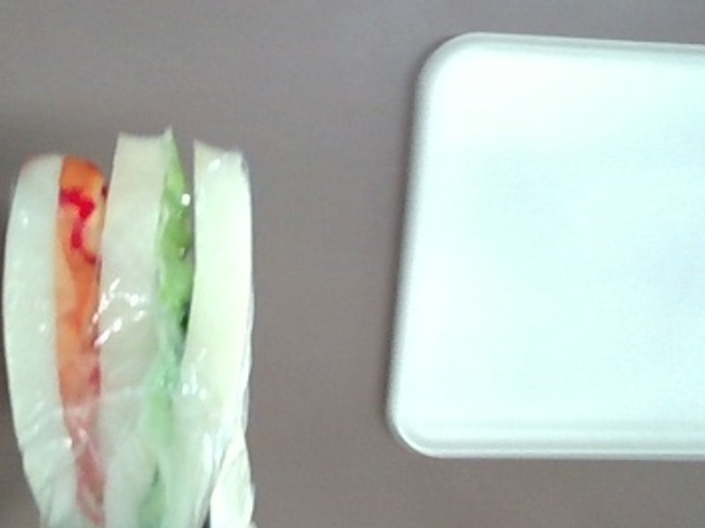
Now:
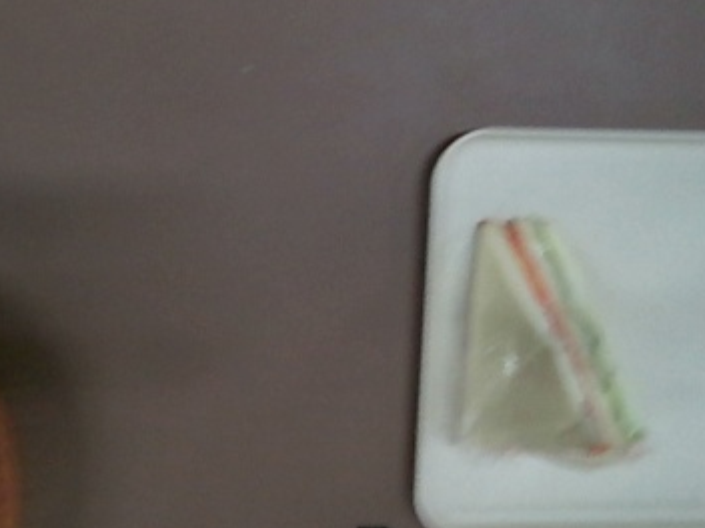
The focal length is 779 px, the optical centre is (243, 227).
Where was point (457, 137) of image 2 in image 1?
[447, 40]
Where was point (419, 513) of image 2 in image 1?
[391, 429]
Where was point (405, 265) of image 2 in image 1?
[388, 175]
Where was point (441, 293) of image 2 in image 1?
[424, 205]
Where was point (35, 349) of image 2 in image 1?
hidden
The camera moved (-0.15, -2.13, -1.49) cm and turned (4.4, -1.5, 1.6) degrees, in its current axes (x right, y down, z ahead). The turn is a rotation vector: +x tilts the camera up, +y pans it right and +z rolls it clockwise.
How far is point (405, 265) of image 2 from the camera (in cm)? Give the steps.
In image 1: (388, 175)
Lens distortion: small
With the camera's turn undone = (388, 175) rotated by (-4.4, 1.5, -1.6) degrees = (408, 230)
Parallax in y = 230 - 265 = -35 px
Pixels from centre = 230 - 227 = 3 px
Depth = (focal length * move down - pixels from centre * move ahead) / parallax = (779 * (-2.13) - 3 * (-1.49)) / (-35) = (-1659.27 - (-4.47)) / (-35) = -1654.8 / (-35) = 47.3 cm
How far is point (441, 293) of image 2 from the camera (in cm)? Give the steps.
In image 1: (424, 205)
Lens distortion: small
With the camera's turn undone = (424, 205) rotated by (-4.4, 1.5, -1.6) degrees = (446, 260)
Parallax in y = 260 - 293 = -33 px
Pixels from centre = 260 - 227 = 33 px
Depth = (focal length * move down - pixels from centre * move ahead) / parallax = (779 * (-2.13) - 33 * (-1.49)) / (-33) = (-1659.27 - (-49.17)) / (-33) = -1610.1 / (-33) = 48.8 cm
